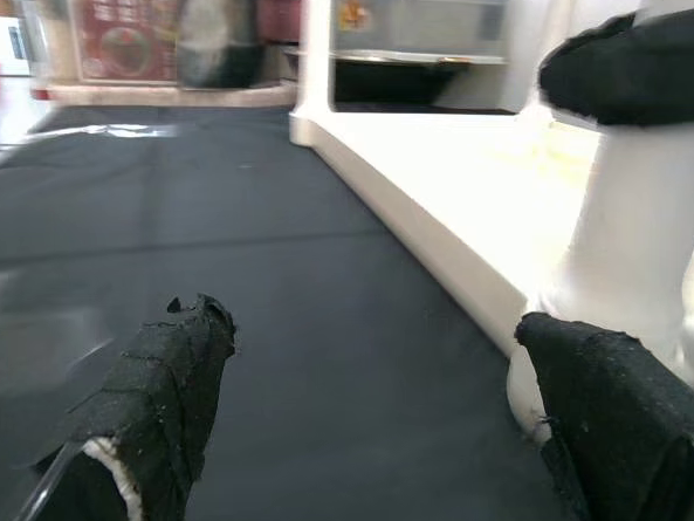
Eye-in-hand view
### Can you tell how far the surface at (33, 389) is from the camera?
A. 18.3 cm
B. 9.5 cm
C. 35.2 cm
A

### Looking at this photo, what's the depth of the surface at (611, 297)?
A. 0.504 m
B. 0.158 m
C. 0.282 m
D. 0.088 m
B

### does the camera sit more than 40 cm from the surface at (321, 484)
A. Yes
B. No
B

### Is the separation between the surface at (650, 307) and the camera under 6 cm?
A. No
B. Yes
A

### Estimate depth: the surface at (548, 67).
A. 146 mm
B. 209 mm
A

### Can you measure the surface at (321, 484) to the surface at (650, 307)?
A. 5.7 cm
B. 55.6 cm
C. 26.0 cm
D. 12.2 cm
D

